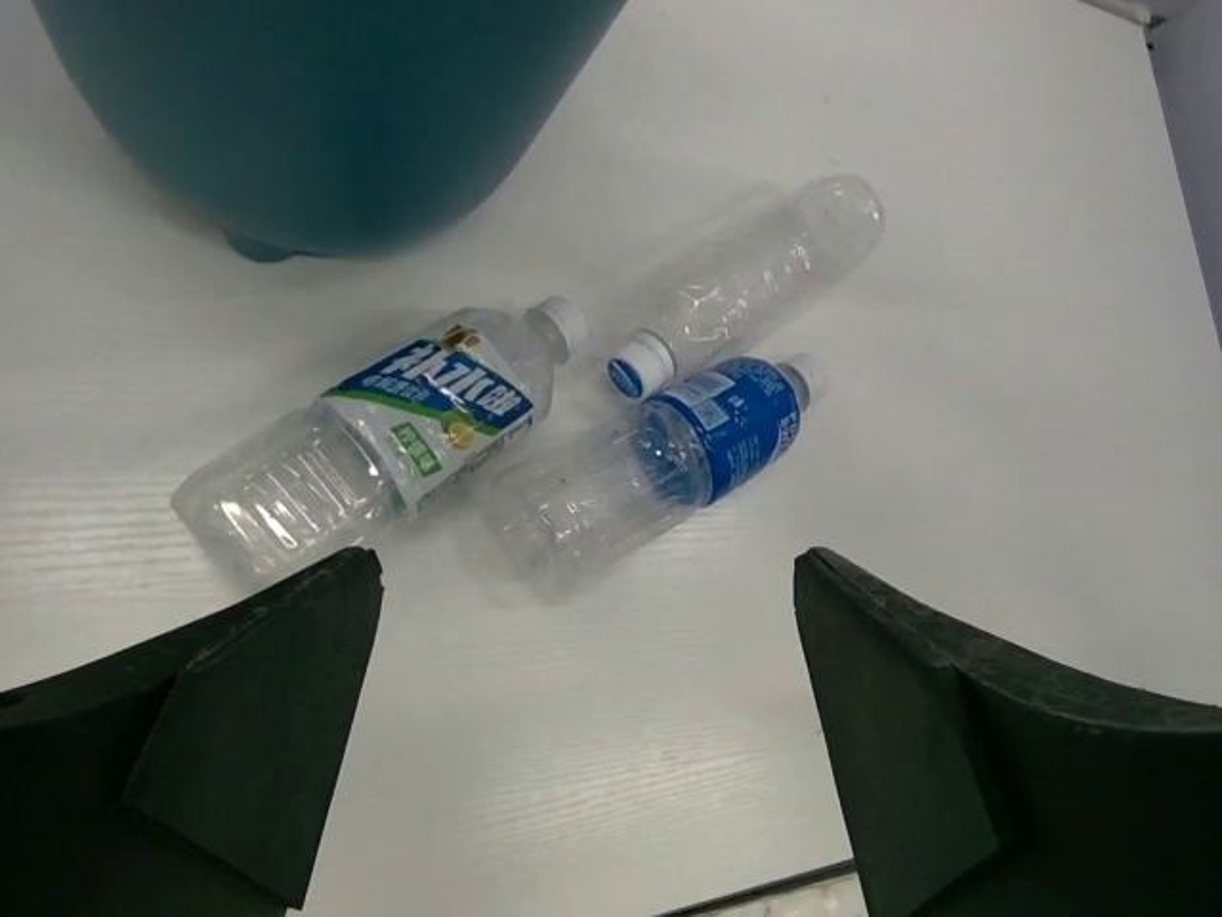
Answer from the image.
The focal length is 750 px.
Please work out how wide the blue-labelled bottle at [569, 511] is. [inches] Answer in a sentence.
The span of the blue-labelled bottle at [569, 511] from edge to edge is 2.5 inches.
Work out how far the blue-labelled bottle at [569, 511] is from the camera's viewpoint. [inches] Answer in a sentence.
The range from the camera to the blue-labelled bottle at [569, 511] is 14.8 inches.
